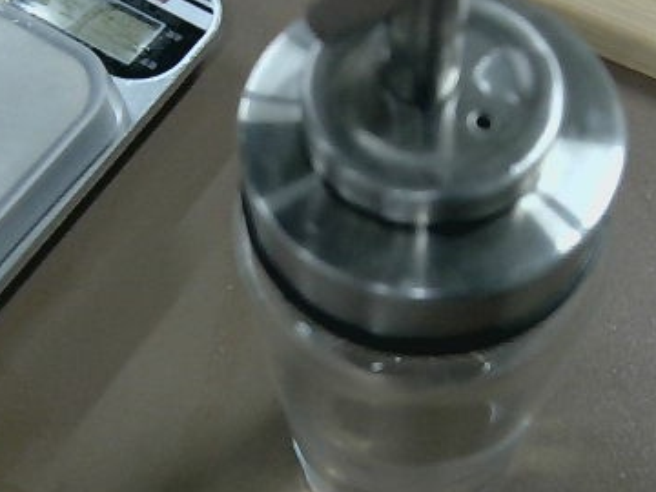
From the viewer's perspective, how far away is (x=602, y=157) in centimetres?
10.5

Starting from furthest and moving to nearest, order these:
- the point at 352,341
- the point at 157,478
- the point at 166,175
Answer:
the point at 166,175
the point at 157,478
the point at 352,341

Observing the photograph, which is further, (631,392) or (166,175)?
(166,175)

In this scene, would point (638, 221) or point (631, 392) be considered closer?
point (631, 392)

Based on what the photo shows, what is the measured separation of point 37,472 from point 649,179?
0.724 ft

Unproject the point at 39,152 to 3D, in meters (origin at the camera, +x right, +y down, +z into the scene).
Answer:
(-0.088, -0.029, 0.262)

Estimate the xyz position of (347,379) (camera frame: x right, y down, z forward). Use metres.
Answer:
(0.003, 0.019, 0.120)

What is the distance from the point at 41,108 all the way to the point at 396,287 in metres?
0.20

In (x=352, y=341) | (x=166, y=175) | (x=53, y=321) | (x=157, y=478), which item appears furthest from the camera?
(x=166, y=175)

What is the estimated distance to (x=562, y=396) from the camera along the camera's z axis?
0.26 metres

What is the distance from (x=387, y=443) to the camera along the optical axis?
0.14m

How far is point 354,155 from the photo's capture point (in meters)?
0.10

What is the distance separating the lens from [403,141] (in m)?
0.10

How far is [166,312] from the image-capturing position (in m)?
0.28

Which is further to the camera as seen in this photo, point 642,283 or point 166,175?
point 166,175

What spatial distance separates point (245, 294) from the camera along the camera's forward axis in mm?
277

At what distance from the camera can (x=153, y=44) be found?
11.72 inches

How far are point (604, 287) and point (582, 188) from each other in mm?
180

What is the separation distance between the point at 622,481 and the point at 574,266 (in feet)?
0.54

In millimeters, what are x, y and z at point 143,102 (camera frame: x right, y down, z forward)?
(-62, -48, 286)

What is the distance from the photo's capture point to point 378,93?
0.10m

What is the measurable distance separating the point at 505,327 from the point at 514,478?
15.5 centimetres

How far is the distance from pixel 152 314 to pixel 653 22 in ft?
0.66
